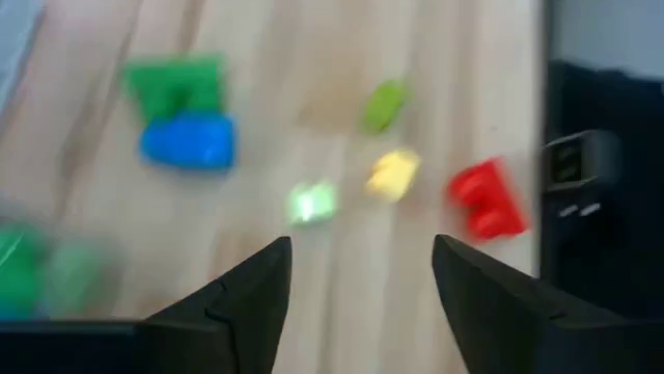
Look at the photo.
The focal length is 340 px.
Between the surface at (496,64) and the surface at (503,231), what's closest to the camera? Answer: The surface at (503,231)
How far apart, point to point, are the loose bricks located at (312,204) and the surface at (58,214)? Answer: 17.2 cm
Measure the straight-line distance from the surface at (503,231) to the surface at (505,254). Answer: 4.0 cm
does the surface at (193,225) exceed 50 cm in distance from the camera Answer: No
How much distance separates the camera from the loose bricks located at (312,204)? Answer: 23.2 cm
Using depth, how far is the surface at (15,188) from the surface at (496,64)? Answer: 40.1 cm
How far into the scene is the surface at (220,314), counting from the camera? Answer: 6.0 cm
